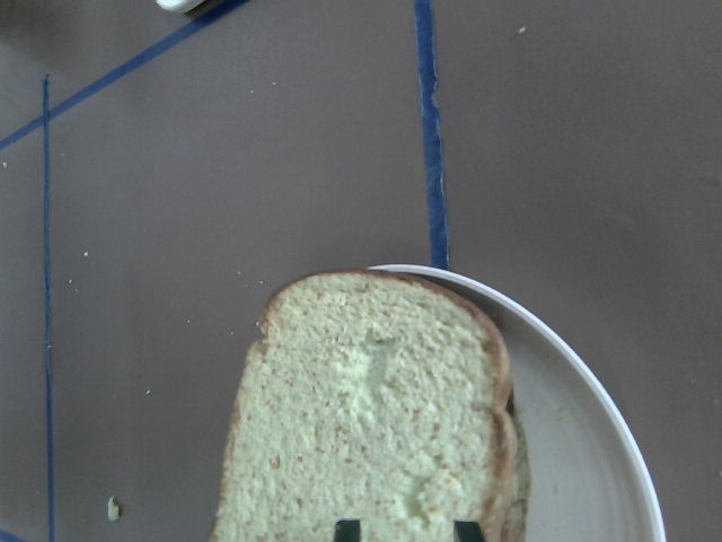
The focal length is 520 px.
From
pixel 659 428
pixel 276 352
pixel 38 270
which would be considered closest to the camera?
pixel 659 428

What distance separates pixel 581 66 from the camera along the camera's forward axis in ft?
0.682

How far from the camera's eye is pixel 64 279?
0.460 m

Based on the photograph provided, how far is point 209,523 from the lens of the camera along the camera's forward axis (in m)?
0.335

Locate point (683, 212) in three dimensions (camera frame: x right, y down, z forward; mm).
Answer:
(115, -20, 186)

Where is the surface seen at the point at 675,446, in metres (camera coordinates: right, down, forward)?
(0.112, 0.063, 0.185)

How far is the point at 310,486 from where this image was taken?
21.2 centimetres

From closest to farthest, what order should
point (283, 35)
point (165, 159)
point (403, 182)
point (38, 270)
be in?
point (403, 182) < point (283, 35) < point (165, 159) < point (38, 270)

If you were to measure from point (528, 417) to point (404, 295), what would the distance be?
0.228 ft

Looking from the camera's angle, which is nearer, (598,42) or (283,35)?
(598,42)

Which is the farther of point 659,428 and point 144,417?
point 144,417

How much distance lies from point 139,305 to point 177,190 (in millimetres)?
93

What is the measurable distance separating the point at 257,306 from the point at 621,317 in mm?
199

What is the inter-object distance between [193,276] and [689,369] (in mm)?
286

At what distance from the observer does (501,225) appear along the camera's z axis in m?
0.226

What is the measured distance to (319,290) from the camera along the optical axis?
22.4 cm

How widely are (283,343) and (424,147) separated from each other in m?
0.113

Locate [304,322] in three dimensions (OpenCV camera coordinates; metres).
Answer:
(-0.025, 0.023, 0.226)

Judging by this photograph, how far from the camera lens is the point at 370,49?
269 mm

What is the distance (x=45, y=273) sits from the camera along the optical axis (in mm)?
483

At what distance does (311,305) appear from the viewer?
8.86 inches

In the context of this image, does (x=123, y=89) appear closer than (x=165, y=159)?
No

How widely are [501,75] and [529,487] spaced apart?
0.173m
